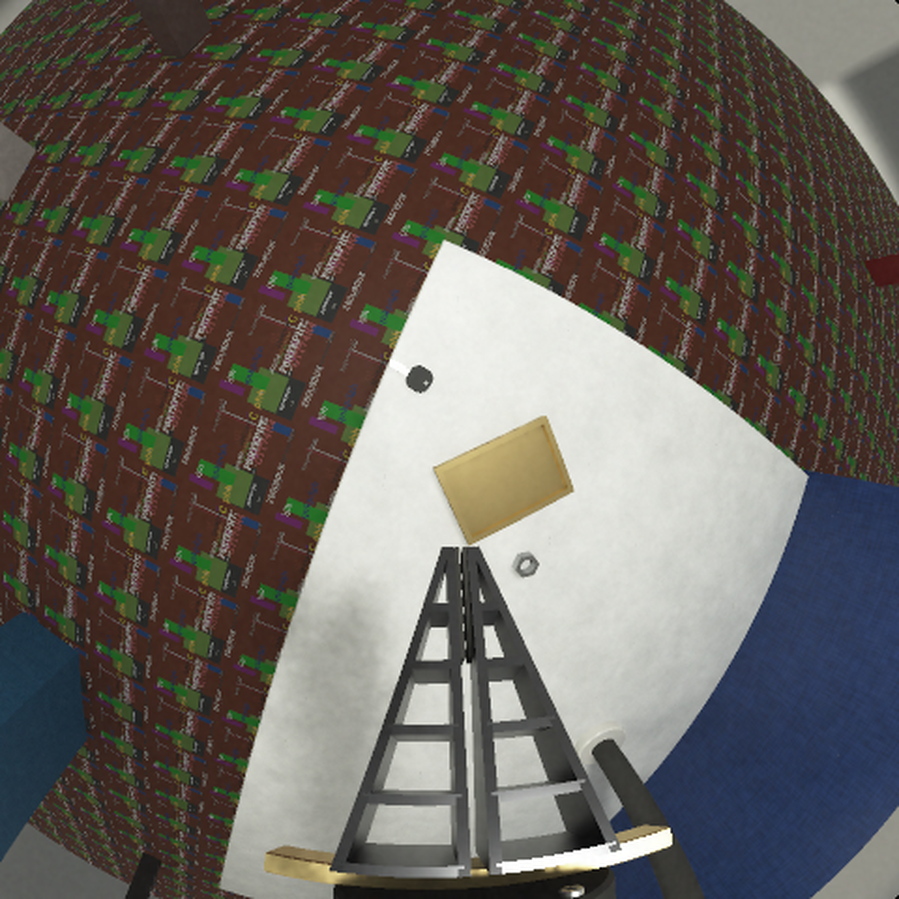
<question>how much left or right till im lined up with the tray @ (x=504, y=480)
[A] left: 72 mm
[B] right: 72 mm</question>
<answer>B</answer>
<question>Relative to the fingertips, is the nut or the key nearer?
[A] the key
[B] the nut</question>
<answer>A</answer>
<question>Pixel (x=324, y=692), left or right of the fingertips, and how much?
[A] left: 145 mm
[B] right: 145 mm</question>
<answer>A</answer>
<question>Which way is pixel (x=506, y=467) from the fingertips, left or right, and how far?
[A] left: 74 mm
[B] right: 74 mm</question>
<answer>B</answer>
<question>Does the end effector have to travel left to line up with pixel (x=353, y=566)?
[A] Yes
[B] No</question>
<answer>A</answer>
